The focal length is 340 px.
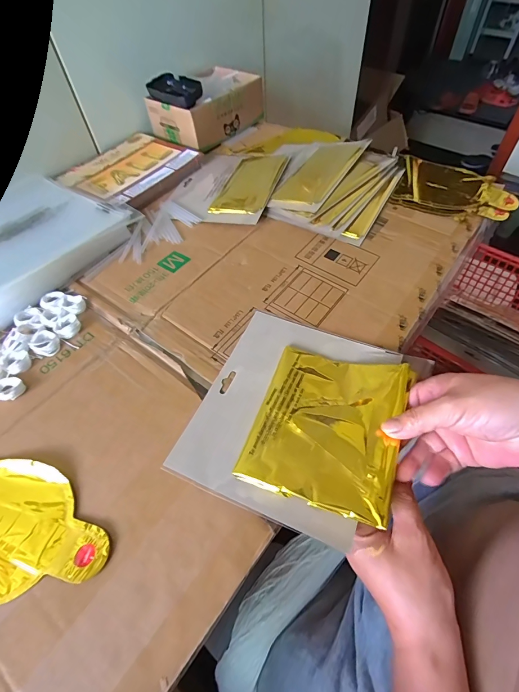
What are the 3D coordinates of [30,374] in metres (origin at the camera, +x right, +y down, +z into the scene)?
(-0.245, 0.030, 0.368)

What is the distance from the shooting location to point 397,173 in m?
0.546

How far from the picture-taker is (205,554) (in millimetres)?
263

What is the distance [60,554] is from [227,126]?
0.682 m

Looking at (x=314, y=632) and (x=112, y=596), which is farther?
(x=314, y=632)

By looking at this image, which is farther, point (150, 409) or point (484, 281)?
point (484, 281)

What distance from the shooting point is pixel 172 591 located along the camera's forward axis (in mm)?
251

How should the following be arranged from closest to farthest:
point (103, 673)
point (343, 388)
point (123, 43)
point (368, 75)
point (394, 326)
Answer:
point (103, 673) → point (343, 388) → point (394, 326) → point (123, 43) → point (368, 75)

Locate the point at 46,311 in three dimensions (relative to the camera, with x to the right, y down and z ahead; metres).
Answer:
(-0.254, -0.041, 0.411)

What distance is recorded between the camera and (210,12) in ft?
2.547

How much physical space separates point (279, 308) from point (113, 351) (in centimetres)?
19.1

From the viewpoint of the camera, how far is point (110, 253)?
469mm

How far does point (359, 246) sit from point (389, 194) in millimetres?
125

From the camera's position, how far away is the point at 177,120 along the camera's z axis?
0.592 m

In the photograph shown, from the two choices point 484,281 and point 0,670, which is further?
point 484,281

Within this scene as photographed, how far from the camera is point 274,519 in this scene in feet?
0.888

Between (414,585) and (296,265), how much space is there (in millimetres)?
344

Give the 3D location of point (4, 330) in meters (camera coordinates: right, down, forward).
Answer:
(-0.300, -0.018, 0.405)

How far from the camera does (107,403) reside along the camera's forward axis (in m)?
0.338

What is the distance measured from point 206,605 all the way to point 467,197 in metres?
0.594

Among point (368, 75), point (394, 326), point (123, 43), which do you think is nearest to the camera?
point (394, 326)

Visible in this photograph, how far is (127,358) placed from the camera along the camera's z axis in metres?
0.370

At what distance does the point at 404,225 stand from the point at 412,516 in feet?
1.253
